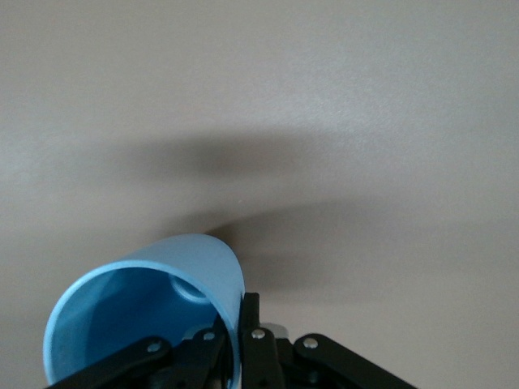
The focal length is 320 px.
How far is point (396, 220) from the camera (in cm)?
22.6
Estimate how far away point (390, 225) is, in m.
0.227
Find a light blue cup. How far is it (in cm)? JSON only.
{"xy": [166, 291], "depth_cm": 21.5}
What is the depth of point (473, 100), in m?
0.208
